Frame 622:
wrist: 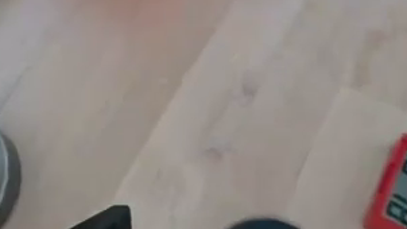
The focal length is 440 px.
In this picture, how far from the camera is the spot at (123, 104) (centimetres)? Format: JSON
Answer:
{"result_cm": 28.2}
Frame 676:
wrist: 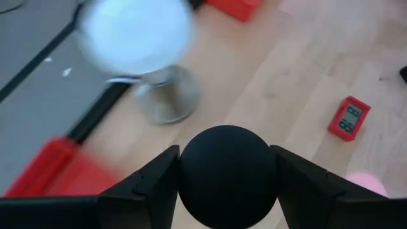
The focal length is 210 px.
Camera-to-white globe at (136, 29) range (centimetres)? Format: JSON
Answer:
{"result_cm": 16.3}
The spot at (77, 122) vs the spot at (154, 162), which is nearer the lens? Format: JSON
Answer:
{"result": "spot at (154, 162)"}
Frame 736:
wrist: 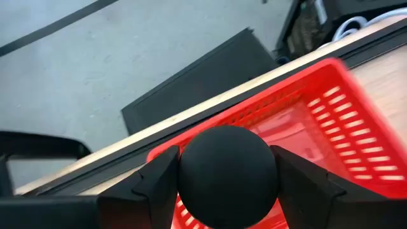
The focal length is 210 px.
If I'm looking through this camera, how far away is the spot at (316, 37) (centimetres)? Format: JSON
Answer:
{"result_cm": 60.9}
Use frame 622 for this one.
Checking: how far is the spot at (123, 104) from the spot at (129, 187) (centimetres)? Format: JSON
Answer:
{"result_cm": 5.5}
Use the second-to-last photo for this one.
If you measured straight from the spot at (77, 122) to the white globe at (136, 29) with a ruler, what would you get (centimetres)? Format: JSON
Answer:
{"result_cm": 21.1}
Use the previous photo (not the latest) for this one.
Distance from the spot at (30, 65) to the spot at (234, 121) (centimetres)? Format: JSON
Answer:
{"result_cm": 155.1}
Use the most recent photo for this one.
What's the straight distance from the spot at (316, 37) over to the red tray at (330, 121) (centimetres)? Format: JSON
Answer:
{"result_cm": 55.0}
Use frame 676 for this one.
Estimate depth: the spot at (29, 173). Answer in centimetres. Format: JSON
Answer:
{"result_cm": 25.3}
